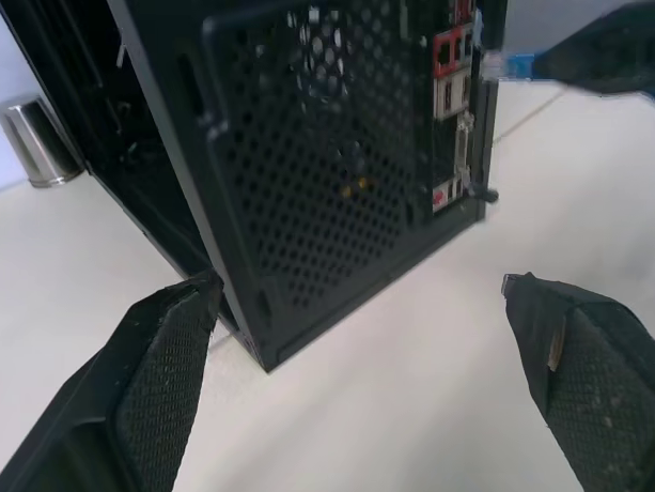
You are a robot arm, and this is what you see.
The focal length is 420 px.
Tell me how far into the scene the point at x=286, y=285 sits, measured from the camera. Answer in a sentence. -> The picture puts the point at x=286, y=285 at a depth of 8.1 inches.
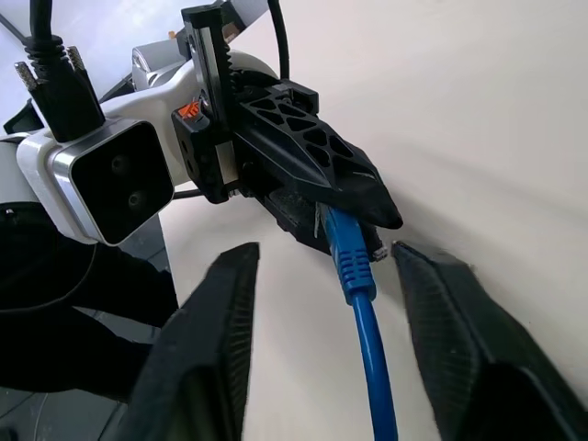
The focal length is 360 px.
Tell me how far into the scene the point at x=39, y=42 sits, measured from the camera. Answer in a sentence. -> The picture puts the point at x=39, y=42 at a depth of 5.1 inches.
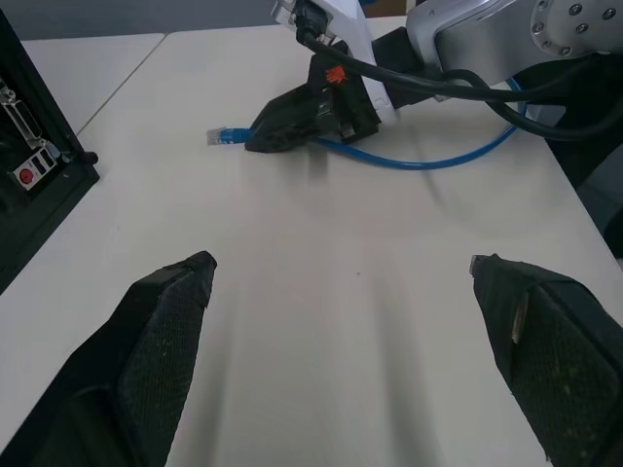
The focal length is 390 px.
Tell me how far into the scene the point at x=422, y=132 sits, measured from the camera. Answer in a sentence. -> The picture puts the point at x=422, y=132 at a depth of 11.7 inches.
